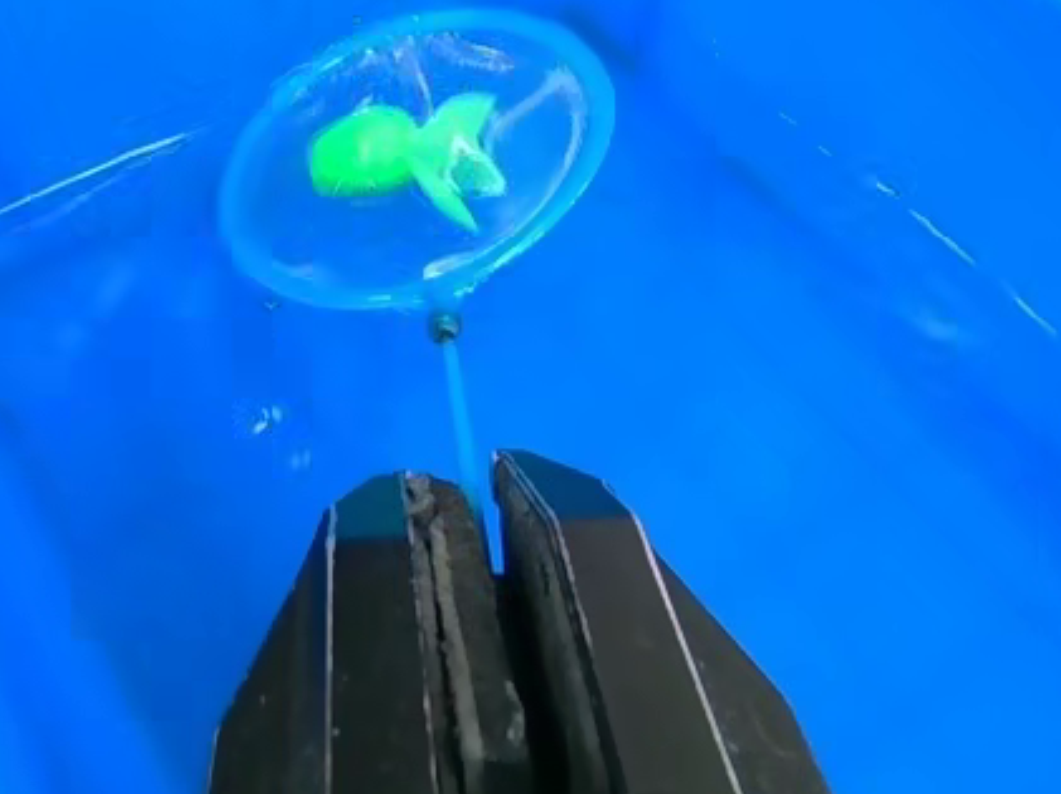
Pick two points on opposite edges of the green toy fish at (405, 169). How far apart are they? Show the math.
Real span ~ 3.2 cm
Edges: (314, 180), (492, 159)
Span in the image = sqrt((492 - 314)**2 + (180 - 159)**2) = 179 px
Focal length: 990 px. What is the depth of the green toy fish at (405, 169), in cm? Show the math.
Depth = focal length * real span / span in the image = 990 * 3.2 / 179 = 17.7 cm
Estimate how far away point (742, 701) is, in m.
0.061
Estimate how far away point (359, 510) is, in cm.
7.8
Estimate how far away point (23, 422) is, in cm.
20.2
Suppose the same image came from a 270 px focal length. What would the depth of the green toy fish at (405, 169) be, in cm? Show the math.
Depth = focal length * real span / span in the image = 270 * 3.2 / 179 = 4.8 cm
